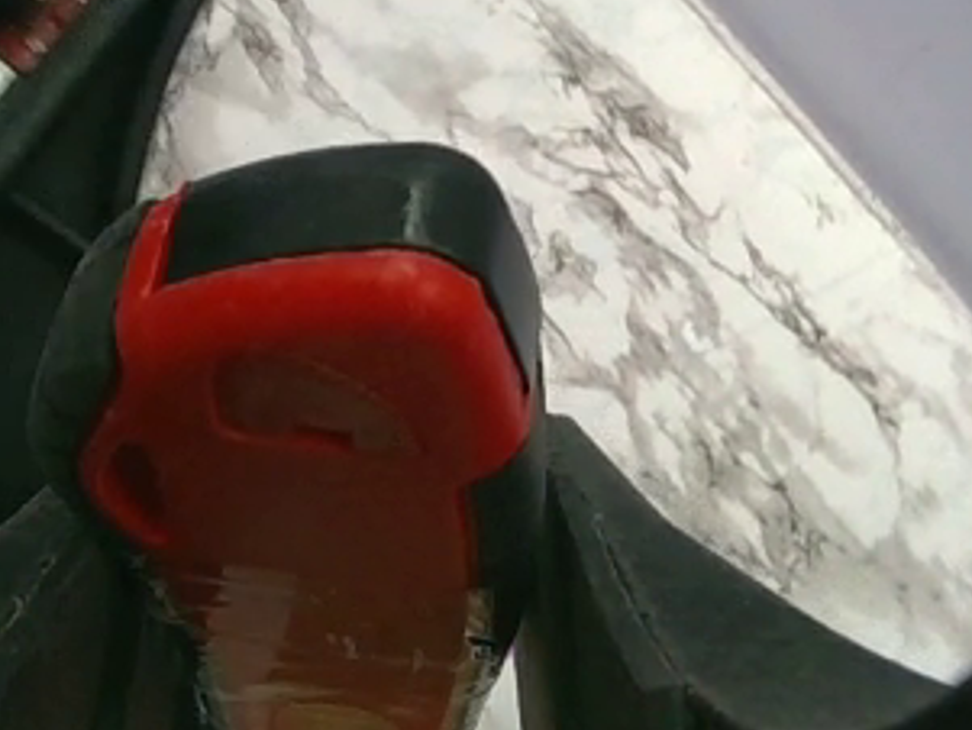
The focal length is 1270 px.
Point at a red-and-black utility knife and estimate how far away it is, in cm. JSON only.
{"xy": [289, 392], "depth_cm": 7.9}
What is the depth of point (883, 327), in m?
0.550
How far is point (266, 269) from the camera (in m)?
0.077
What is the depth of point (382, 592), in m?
0.100
